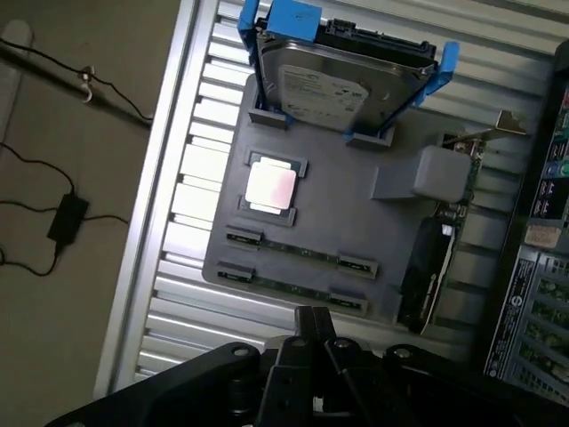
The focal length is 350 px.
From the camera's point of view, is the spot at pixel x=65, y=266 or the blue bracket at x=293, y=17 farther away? The spot at pixel x=65, y=266.
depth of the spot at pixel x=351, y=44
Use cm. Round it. Approximately 19 cm.
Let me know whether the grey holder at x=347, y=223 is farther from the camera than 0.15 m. Yes.
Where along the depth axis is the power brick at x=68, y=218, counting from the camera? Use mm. Approximately 1185 mm.
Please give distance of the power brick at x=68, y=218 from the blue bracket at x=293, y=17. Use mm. Approximately 1253 mm.
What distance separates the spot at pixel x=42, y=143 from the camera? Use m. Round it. Approximately 1.19 m.
